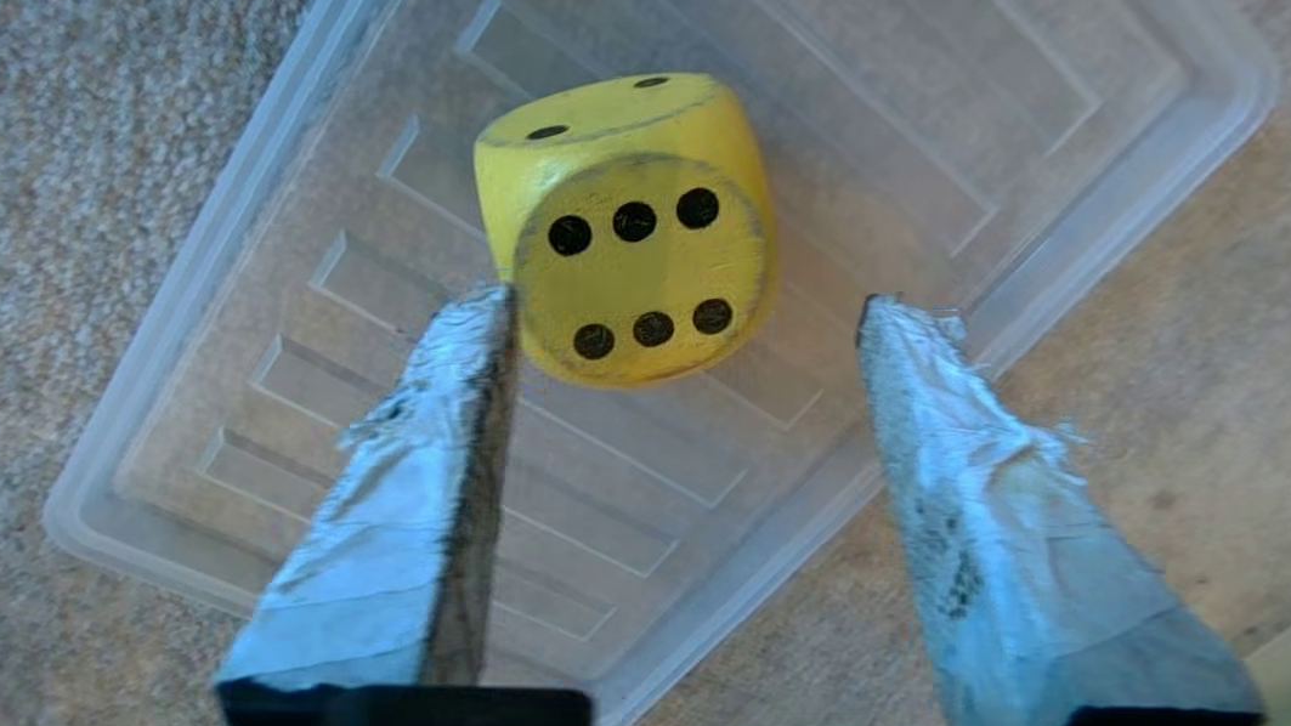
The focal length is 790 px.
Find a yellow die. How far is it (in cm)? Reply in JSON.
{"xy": [618, 166], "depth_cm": 13.1}
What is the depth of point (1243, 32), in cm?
19.8
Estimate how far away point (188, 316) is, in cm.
19.2
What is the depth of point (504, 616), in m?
0.250
